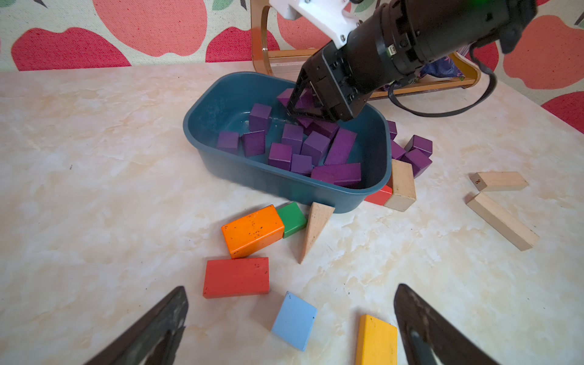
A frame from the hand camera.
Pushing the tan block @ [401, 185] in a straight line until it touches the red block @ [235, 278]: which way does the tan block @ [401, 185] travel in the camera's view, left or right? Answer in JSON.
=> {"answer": "left"}
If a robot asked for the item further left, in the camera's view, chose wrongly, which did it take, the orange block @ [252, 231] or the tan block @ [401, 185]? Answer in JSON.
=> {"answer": "the tan block"}
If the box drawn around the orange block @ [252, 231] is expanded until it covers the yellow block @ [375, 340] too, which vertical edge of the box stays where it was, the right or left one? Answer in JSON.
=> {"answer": "left"}
